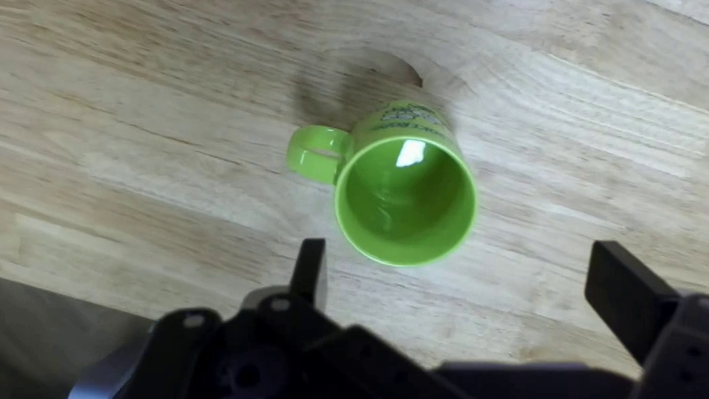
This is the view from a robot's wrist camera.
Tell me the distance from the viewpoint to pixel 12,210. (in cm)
about 41.2cm
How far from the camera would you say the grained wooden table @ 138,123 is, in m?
about 0.375m
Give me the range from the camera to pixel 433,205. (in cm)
about 35.0cm
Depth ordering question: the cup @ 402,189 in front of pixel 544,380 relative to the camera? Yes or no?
no
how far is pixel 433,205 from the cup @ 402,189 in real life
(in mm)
about 37mm
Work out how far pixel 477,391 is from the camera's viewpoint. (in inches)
about 3.5in
